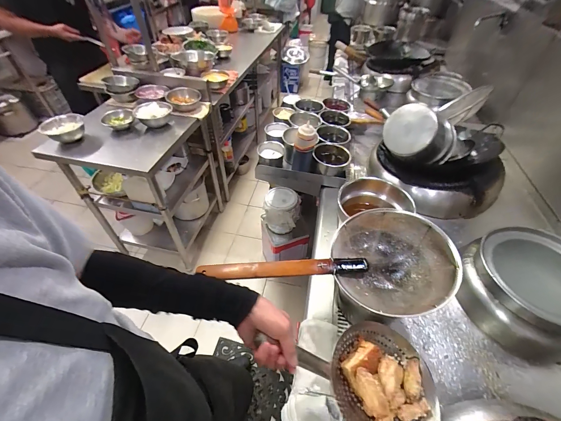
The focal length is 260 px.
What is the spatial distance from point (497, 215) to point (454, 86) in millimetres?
780

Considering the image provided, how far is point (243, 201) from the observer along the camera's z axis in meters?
2.152

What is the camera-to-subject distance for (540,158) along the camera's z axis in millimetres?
1307

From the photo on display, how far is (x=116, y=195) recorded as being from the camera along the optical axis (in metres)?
1.317

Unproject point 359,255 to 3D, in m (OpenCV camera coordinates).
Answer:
(0.210, 0.119, 0.694)

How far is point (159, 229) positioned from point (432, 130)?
154.3 centimetres

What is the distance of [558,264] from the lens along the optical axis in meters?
0.707

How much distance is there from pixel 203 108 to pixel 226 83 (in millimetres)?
383

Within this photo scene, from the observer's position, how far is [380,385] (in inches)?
20.34

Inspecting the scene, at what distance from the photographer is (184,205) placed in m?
1.575

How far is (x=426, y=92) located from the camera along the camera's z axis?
1.626 meters

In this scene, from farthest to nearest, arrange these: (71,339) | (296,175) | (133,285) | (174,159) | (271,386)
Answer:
(174,159) → (271,386) → (296,175) → (133,285) → (71,339)

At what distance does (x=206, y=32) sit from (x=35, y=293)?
267.2 centimetres

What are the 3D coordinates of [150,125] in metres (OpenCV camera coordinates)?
(-0.624, -0.411, 1.255)

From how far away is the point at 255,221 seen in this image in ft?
6.561

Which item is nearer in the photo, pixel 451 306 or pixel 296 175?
pixel 451 306

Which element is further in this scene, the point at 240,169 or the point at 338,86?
the point at 240,169

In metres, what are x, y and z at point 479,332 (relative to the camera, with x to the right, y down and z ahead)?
(0.578, 0.354, 0.759)

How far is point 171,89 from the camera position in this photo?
1.390 meters

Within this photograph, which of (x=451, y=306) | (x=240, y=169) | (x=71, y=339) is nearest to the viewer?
(x=71, y=339)

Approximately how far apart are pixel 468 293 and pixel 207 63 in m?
1.776

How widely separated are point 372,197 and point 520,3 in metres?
1.390

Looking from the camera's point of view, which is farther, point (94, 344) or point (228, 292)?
point (228, 292)
